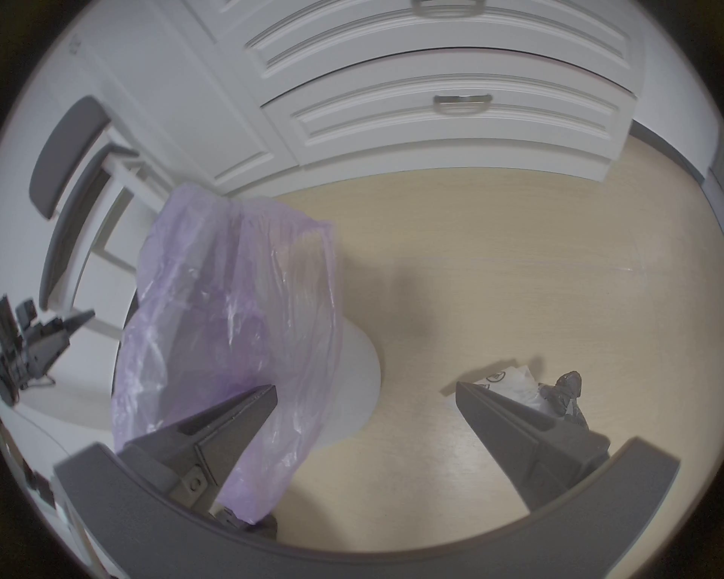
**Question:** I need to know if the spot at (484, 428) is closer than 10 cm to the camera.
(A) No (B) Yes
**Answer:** (B)

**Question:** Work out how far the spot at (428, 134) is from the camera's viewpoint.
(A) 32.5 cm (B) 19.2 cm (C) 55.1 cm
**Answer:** (A)

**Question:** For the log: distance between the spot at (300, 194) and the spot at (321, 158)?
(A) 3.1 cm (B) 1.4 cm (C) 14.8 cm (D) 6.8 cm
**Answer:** (C)

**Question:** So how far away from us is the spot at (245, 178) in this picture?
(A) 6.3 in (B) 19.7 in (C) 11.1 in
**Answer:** (B)

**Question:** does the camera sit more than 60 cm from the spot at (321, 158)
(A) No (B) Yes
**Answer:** (A)

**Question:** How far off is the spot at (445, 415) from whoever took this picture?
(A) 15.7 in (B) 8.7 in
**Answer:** (B)

